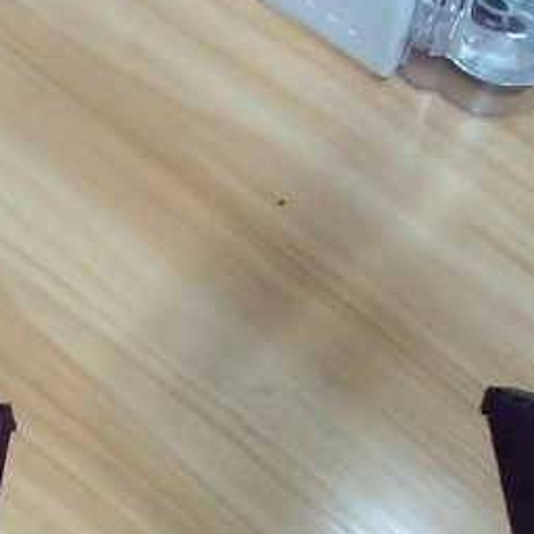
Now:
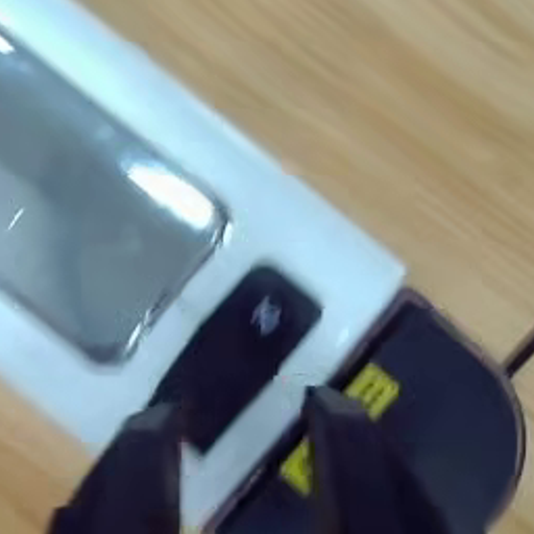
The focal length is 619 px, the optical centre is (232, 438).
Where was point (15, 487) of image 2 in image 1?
[130, 113]
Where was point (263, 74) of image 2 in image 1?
out of view
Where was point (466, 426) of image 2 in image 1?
out of view
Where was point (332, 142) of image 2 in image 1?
out of view
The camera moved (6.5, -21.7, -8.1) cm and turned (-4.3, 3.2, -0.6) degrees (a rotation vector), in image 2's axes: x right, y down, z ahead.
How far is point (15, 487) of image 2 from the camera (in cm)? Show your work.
In image 1: (130, 113)
Lens distortion: small
Corrected for the turn = (130, 113) rotated by (4.3, -3.2, 0.6) degrees = (93, 46)
Disparity in y = 46 - 487 = -441 px
Pixels from centre = 46 - 438 = -392 px
Depth = (focal length · move down - pixels from centre · move ahead) / disparity = (619 · (-21.7) - (-392) · (-8.1)) / (-441) = (-13432.3 - 3175.2) / (-441) = -16607.5 / (-441) = 37.7 cm
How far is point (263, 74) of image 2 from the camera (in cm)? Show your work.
In image 1: out of view, so can't triangulate
Estimated depth ≈ 35.6 cm
